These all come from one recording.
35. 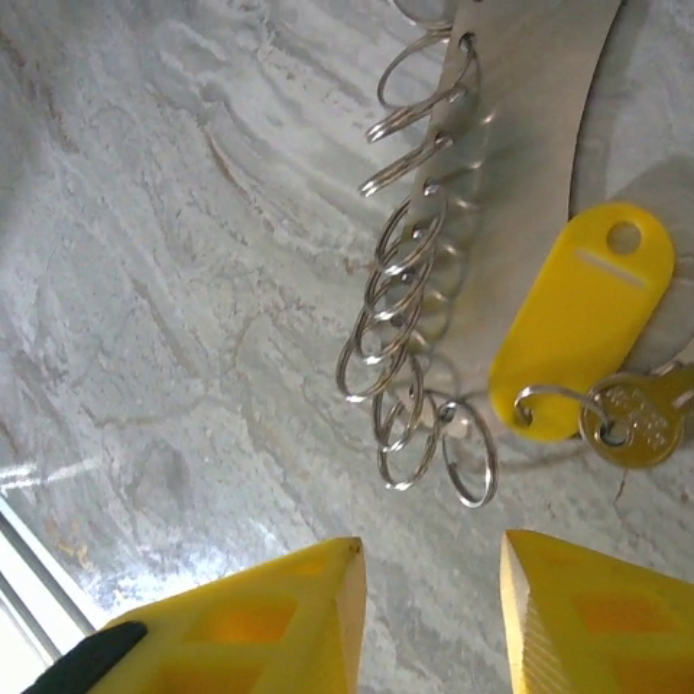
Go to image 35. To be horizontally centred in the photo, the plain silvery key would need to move left.
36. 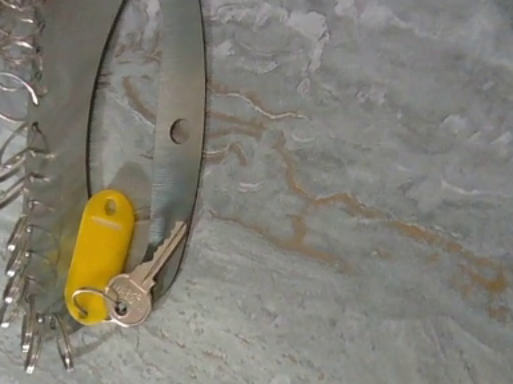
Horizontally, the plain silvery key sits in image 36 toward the left.
